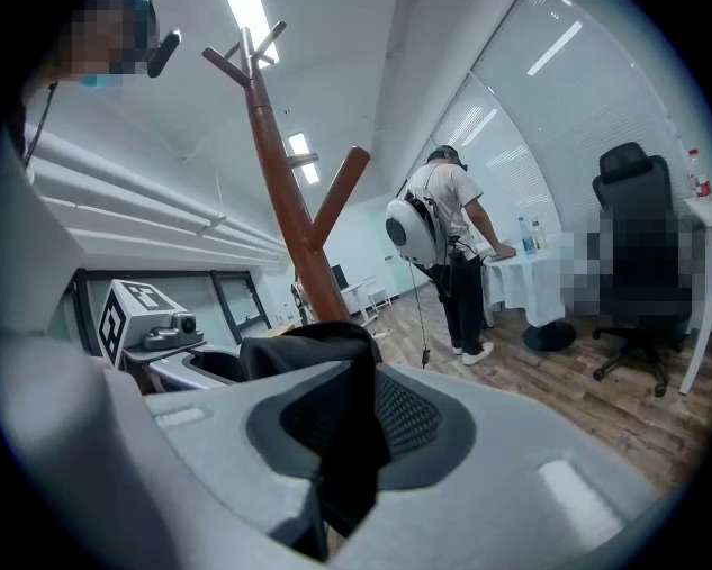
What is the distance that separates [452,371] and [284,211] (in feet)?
5.105

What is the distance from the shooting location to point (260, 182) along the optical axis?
2.844 m

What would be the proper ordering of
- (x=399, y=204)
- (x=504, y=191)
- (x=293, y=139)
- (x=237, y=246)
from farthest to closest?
1. (x=237, y=246)
2. (x=293, y=139)
3. (x=504, y=191)
4. (x=399, y=204)

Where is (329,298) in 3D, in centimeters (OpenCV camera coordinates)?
(-2.6, 1.3, 16.2)

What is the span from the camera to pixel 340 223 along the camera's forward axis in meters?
3.997

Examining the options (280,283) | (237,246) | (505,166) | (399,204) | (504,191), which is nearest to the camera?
(399,204)

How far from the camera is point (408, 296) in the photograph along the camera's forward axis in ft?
13.130

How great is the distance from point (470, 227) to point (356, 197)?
2.887m

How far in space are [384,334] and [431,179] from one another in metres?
2.128

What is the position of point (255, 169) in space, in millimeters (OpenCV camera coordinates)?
(-1815, -2061, 2448)

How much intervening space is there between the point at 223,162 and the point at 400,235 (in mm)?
2996

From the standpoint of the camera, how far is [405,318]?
8.960ft

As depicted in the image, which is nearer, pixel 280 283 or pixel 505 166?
pixel 505 166

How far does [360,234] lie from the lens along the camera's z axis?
401.8cm

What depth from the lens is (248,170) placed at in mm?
2373

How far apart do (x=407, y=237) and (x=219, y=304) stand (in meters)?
2.600

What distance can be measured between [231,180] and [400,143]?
314.1 cm

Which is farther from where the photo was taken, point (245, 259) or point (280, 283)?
point (280, 283)

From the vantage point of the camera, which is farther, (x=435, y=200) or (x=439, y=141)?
(x=439, y=141)

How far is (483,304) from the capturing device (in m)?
1.080

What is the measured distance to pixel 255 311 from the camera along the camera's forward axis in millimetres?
2955

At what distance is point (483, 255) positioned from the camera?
1342mm

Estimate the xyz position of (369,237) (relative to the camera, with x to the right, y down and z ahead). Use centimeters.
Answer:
(32.5, -114.9, 402.3)
